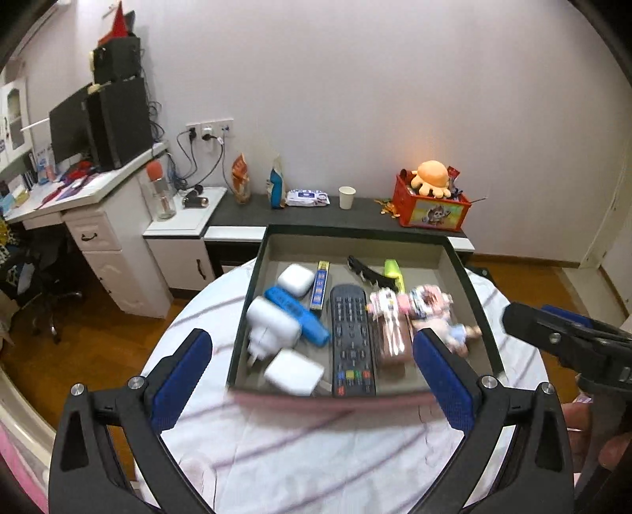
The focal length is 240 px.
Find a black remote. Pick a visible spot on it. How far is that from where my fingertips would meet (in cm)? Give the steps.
Where the fingertips would meet: at (309, 323), depth ≈ 13.1 cm
Black remote: at (354, 379), depth ≈ 22.7 cm
Ahead = object depth - fingertip depth = 22.7 - 13.1 = 9.6 cm
Right of the fingertips ≈ 4.6 cm
Down from the fingertips ≈ 8.7 cm
Total distance = √(ahead² + right² + down²) = √(9.6² + 4.6² + 8.7²) = 13.7 cm
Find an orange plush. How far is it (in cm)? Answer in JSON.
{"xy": [431, 175], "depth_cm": 89.6}
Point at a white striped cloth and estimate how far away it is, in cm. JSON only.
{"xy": [247, 459], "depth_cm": 16.9}
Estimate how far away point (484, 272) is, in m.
1.37
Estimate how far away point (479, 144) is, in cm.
92.6
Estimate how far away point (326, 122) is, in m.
0.94
